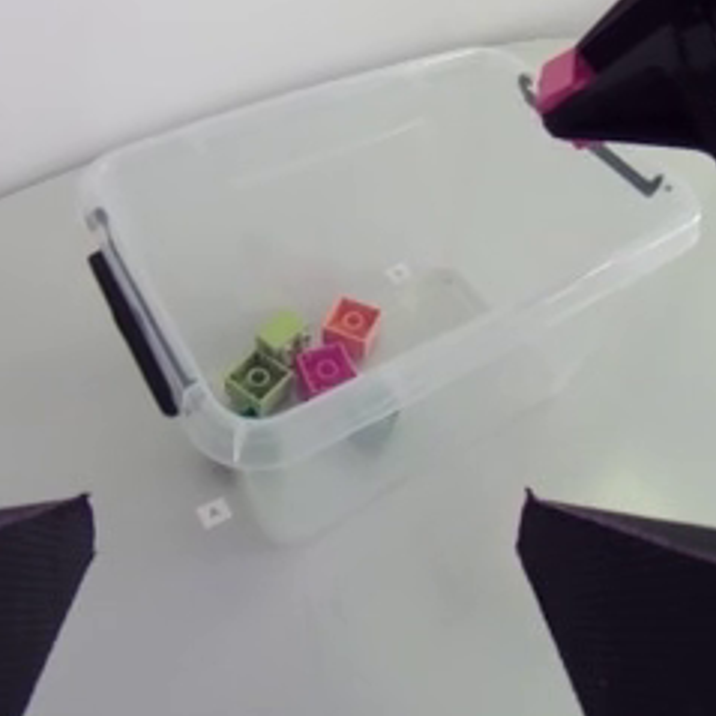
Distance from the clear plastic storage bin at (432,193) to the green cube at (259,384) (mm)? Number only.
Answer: 181
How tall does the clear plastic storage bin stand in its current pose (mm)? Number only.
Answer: 176
